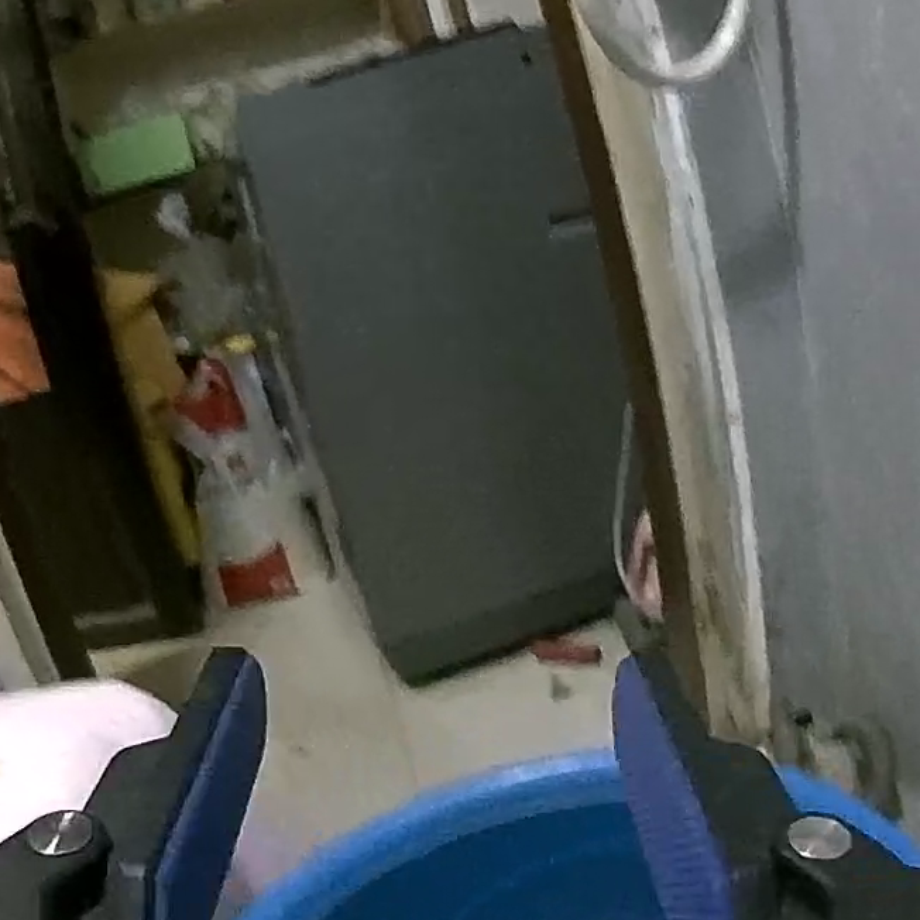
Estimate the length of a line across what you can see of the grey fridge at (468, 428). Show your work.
Real span ≈ 84.2 cm
Endpoints: (385, 58), (518, 649)
Span in pixels = sqrt((518 - 385)^2 + (649 - 58)^2) = 606 px
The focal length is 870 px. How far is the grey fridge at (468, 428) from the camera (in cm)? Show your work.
Depth = focal length * real span / span in pixels = 870 * 84.2 / 606 = 120.9 cm
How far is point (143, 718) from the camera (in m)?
0.329
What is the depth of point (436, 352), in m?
1.125
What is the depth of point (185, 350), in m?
1.706
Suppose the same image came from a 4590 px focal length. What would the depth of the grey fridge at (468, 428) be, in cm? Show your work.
Depth = focal length * real span / span in pixels = 4590 * 84.2 / 606 = 637.8 cm
